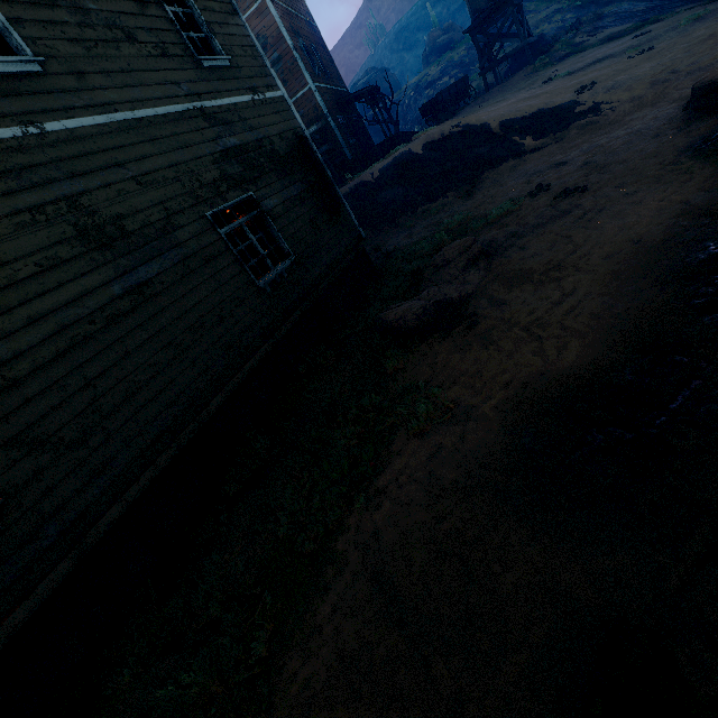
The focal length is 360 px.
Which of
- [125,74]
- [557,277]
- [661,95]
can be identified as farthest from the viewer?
[661,95]

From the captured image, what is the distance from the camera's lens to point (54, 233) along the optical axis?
4.39 meters

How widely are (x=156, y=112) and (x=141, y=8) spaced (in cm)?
200

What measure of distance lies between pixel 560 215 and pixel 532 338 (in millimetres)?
3974

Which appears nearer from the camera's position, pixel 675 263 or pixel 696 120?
pixel 675 263

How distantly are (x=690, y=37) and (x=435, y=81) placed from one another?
1114 inches

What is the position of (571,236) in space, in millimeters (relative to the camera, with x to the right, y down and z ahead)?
(3500, -2022, 5910)

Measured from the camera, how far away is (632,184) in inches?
247

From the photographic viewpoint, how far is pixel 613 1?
26312 mm

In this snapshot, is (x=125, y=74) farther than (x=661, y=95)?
No

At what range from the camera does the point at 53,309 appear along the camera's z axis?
421 centimetres

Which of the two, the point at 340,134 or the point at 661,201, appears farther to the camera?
the point at 340,134

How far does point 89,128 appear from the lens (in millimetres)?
5000

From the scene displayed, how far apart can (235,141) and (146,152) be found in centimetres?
211

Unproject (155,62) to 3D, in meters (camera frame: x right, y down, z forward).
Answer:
(-3.47, -5.06, 6.12)

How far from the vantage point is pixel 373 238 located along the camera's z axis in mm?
15148

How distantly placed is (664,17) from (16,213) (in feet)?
88.1

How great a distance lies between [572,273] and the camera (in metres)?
4.96

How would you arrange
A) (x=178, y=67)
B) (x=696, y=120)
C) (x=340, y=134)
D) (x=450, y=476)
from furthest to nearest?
1. (x=340, y=134)
2. (x=696, y=120)
3. (x=178, y=67)
4. (x=450, y=476)

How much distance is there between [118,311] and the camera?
4770 millimetres

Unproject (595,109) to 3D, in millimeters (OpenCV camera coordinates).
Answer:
(7246, -7659, 11016)

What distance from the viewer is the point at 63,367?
4.17 m

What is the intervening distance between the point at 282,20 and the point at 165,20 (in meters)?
15.8
